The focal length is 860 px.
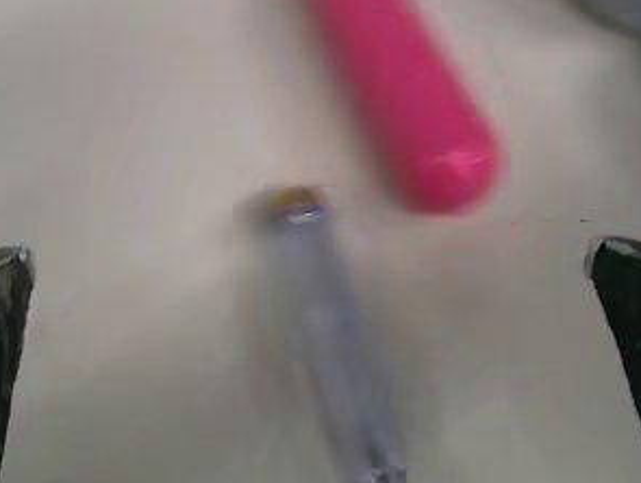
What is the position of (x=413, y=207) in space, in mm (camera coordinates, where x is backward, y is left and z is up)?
(-168, -18, 7)

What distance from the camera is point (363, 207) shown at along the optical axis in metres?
0.17

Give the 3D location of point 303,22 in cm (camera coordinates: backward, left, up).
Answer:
(-18.6, 0.4, 4.8)

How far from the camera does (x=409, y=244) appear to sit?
16.5 cm

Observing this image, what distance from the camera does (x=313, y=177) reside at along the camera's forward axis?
170 mm

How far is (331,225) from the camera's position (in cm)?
16.6

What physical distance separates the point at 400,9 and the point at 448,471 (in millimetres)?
93

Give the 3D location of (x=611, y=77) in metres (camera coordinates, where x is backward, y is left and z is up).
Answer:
(-0.185, -0.061, 0.035)

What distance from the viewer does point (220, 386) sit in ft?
0.49

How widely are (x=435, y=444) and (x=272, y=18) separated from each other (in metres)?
0.10

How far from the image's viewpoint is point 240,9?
18.6cm

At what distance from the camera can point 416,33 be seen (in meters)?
0.18

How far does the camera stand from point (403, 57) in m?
0.17

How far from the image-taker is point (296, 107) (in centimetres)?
17.6

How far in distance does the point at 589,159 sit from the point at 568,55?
26 millimetres

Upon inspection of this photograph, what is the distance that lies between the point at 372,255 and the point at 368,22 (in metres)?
0.05
